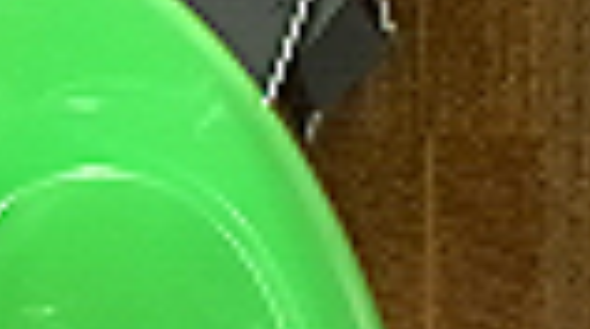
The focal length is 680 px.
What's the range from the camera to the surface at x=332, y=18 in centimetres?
46.6
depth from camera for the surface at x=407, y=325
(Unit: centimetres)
78.6
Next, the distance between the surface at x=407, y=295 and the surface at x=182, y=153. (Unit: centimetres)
65.4
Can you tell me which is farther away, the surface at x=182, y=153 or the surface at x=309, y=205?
surface at x=182, y=153
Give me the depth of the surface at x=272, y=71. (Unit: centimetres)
45.2
